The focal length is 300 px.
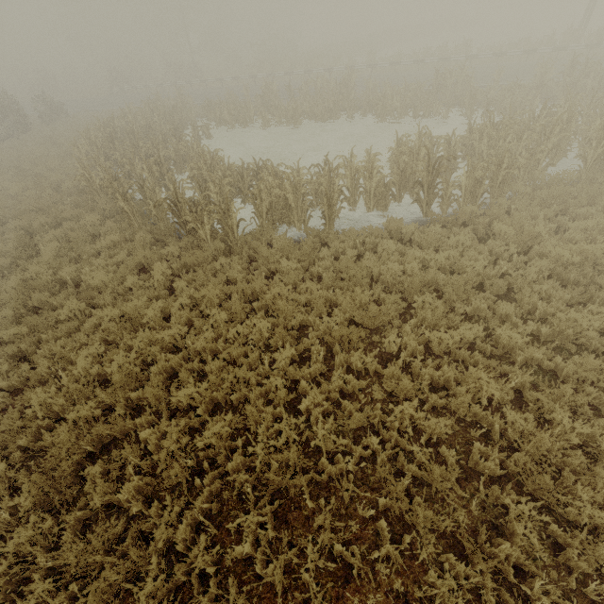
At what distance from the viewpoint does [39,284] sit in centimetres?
822

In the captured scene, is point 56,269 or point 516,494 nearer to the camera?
point 516,494

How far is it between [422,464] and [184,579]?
3.36m

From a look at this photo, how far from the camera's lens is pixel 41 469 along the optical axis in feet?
16.0

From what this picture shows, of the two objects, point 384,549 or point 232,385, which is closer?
point 384,549

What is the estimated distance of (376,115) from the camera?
730 inches

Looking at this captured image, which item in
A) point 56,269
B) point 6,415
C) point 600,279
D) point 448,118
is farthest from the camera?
point 448,118

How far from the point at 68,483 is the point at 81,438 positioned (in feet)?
2.09

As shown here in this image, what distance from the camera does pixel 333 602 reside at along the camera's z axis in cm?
353

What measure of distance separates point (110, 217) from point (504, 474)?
1383 centimetres

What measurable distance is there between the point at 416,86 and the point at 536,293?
56.6 feet

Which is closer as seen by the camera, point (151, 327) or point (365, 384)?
point (365, 384)

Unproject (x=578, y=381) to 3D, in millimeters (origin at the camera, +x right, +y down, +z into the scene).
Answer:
(4518, 1301, 4926)

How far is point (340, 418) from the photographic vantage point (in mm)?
5059

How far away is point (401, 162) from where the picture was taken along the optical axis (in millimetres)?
10359

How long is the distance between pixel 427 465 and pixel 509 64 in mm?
31919

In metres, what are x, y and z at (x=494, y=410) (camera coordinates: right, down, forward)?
(3.13, 1.76, 4.93)

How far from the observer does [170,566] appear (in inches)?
155

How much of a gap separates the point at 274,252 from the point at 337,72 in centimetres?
3026

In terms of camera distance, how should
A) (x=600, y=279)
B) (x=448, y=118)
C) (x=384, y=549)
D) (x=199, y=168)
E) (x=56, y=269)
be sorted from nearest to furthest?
(x=384, y=549), (x=600, y=279), (x=56, y=269), (x=199, y=168), (x=448, y=118)
